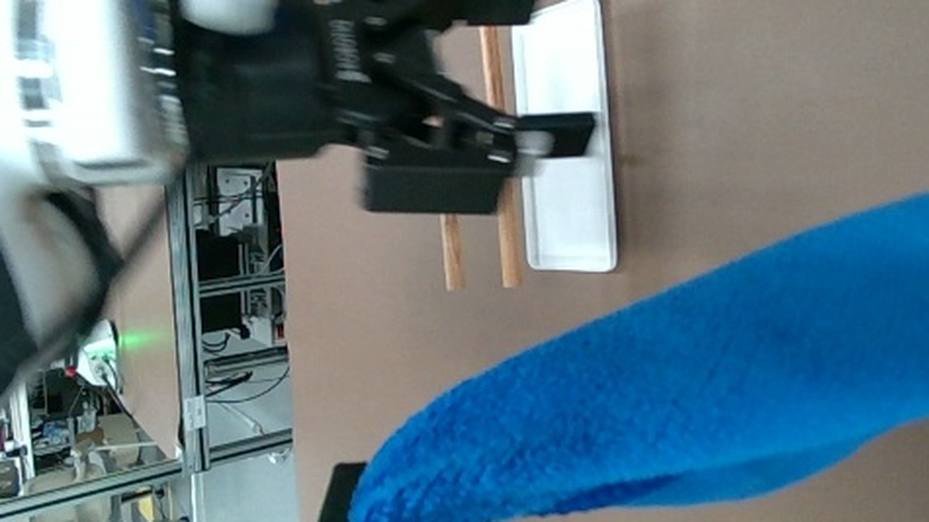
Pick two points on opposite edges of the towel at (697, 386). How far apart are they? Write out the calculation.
Physical span ≈ 3.8 cm
Edge pixels: (661, 294), (742, 498)
Span in pixels = √((742 - 661)² + (498 - 294)²) = 219 px
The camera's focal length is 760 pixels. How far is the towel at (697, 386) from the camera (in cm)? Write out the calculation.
Distance = focal length · physical span / span in pixels = 760 · 3.8 / 219 = 13.2 cm
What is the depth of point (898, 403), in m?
0.13
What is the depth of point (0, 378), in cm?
27.1
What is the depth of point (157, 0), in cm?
32.0
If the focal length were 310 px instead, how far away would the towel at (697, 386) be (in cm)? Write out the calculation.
Distance = focal length · physical span / span in pixels = 310 · 3.8 / 219 = 5.4 cm
